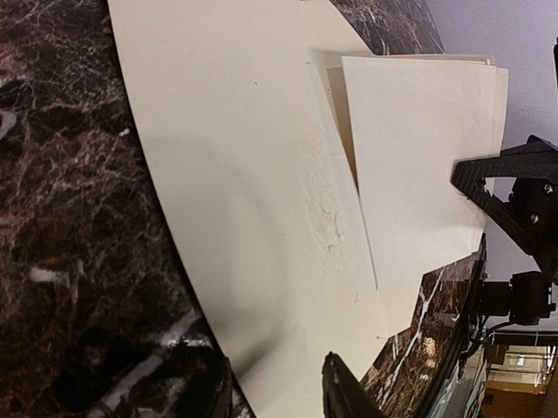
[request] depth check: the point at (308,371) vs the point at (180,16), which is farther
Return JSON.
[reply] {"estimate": "point at (308,371)"}
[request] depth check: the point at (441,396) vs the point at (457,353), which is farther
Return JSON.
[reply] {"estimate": "point at (457,353)"}
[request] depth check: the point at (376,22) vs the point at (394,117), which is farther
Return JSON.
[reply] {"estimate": "point at (376,22)"}
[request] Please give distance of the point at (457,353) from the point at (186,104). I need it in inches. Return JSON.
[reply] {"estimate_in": 19.0}
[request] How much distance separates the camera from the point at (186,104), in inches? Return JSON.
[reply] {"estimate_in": 3.6}
